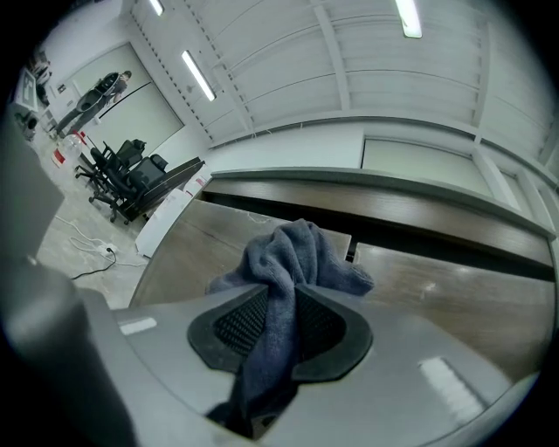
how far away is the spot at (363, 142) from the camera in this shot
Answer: 1.253 metres
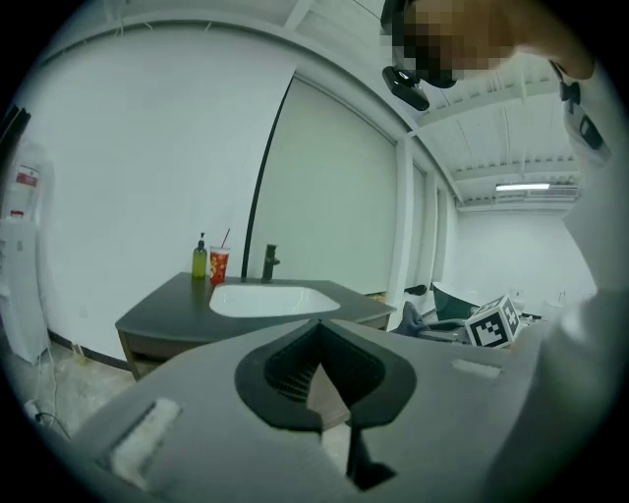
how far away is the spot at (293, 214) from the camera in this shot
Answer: 0.982 metres
